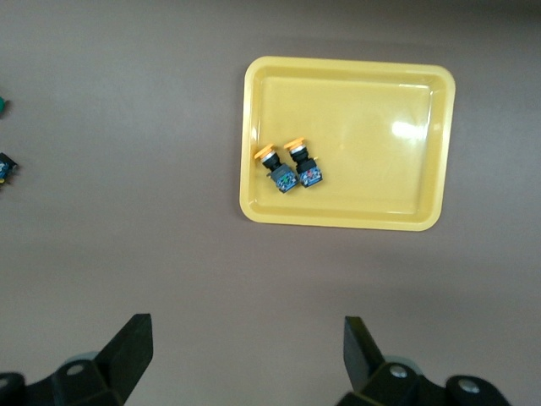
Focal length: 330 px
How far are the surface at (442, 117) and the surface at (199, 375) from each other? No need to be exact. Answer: 25 in
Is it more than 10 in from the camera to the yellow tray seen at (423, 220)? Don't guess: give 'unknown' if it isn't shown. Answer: yes
